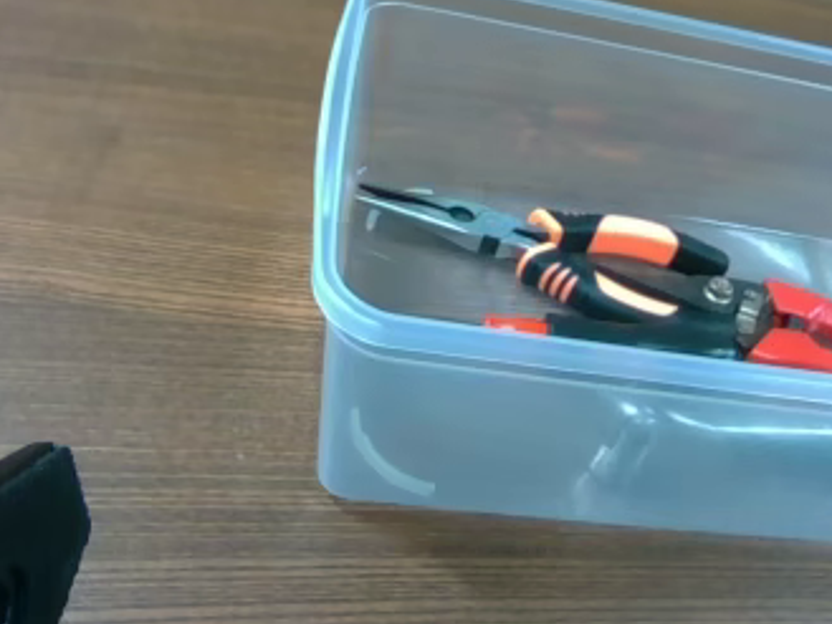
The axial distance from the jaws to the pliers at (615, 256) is 24.0 cm.
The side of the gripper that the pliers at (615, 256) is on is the right.
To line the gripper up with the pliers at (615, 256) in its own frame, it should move 6.1 cm to the right and 11.0 cm down.
